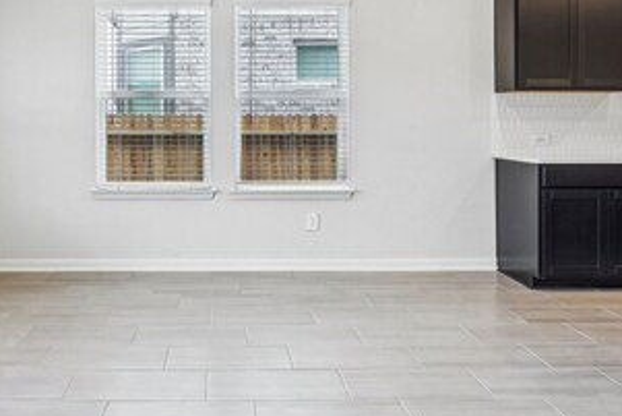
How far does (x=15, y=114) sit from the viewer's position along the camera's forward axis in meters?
5.28

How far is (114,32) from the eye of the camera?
17.3 ft

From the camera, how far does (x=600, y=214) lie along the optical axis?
5235mm

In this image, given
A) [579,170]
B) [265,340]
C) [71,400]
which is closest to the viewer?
[71,400]

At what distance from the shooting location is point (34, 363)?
11.4ft

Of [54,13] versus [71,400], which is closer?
[71,400]

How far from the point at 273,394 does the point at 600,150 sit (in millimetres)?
3757

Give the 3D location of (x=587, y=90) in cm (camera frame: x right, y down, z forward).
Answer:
(199, -87, 543)

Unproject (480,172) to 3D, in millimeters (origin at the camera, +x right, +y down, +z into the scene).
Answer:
(1292, -292, 5773)

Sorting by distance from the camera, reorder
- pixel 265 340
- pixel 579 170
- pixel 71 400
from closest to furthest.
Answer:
pixel 71 400 → pixel 265 340 → pixel 579 170

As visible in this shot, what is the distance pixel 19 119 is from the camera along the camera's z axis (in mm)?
5288

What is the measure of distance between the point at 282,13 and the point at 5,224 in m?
2.69

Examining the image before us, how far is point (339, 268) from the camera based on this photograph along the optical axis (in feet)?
18.7

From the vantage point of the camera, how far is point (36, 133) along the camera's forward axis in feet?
17.4

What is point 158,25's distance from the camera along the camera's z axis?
5318mm

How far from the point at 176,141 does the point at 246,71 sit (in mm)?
771

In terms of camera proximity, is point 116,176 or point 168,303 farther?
point 116,176

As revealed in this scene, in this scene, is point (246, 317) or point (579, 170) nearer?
point (246, 317)

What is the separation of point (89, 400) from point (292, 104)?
3.07 meters

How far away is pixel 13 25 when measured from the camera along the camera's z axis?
5.19 meters

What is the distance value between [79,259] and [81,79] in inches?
54.7

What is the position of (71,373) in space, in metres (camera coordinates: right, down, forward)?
(-1.12, 0.76, 3.35)

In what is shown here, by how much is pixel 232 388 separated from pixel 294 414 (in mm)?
378
